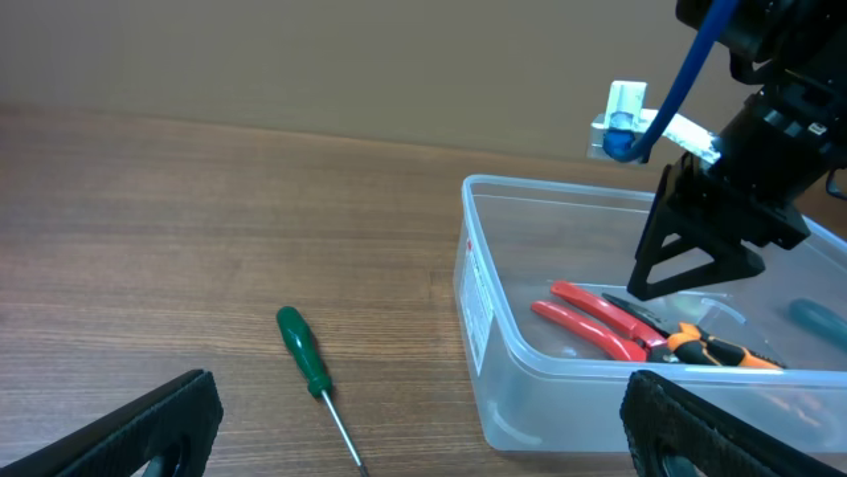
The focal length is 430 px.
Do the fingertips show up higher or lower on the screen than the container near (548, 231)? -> lower
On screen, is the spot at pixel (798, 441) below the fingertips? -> yes
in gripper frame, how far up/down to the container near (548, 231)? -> 8.1 centimeters down
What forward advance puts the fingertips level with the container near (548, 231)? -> about 25.8 centimeters
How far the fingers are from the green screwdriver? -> about 21.1 centimeters
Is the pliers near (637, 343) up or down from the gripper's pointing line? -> down
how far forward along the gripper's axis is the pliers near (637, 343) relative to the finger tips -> about 18.8 centimeters
